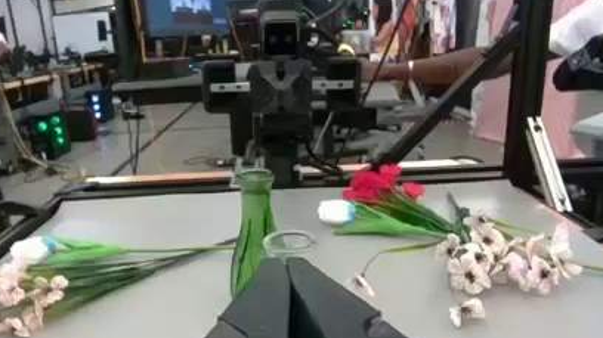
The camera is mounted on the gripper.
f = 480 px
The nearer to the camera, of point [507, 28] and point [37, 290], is point [37, 290].
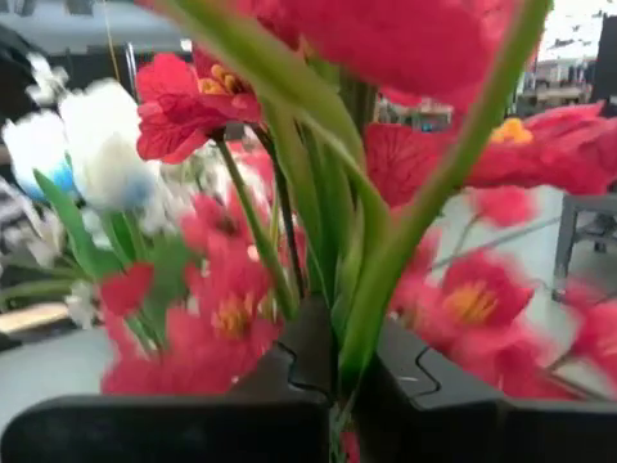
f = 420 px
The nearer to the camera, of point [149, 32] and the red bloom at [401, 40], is the red bloom at [401, 40].
